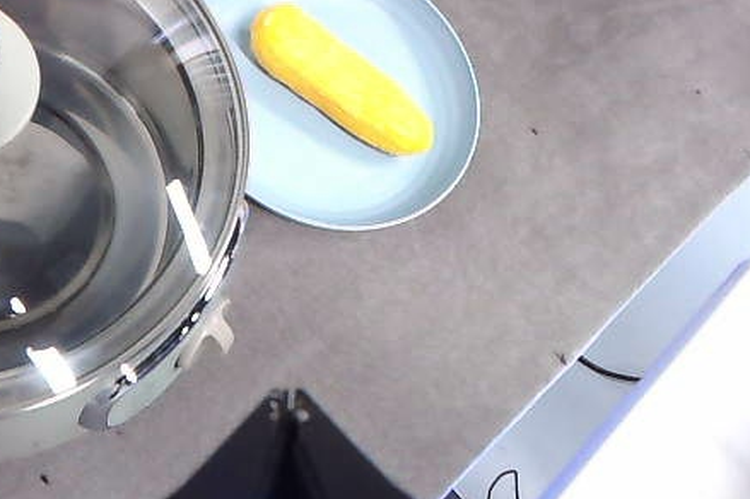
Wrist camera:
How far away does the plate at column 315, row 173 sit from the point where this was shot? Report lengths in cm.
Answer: 48.6 centimeters
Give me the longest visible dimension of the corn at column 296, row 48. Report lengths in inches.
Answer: 5.3 inches
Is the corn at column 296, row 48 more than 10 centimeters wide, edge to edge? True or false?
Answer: false
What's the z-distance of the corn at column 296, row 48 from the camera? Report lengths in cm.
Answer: 47.7 centimeters
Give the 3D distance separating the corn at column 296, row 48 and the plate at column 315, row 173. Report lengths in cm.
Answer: 7.7 centimeters
